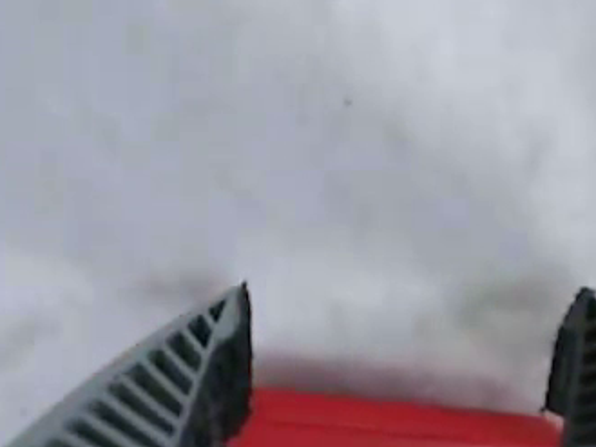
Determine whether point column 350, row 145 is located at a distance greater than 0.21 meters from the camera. No.
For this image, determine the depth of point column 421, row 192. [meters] About 0.118 meters.
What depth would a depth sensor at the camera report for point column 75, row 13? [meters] About 0.110 meters.
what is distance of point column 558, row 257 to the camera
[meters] About 0.121 meters.
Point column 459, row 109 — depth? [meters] About 0.114 meters.
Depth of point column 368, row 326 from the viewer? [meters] About 0.125 meters.
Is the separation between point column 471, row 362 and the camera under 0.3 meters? Yes.
